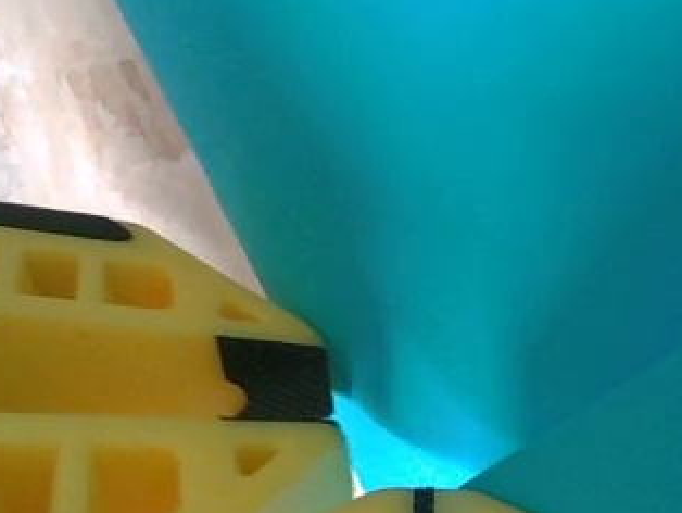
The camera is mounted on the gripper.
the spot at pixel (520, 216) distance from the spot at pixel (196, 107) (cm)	7
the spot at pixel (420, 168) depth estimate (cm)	10
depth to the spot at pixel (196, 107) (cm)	15
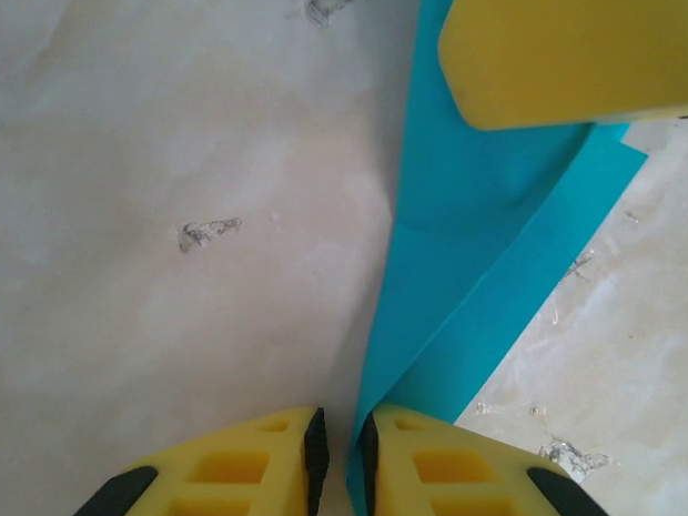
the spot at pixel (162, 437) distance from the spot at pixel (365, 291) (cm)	5
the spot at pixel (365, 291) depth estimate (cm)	9
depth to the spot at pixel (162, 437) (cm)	9
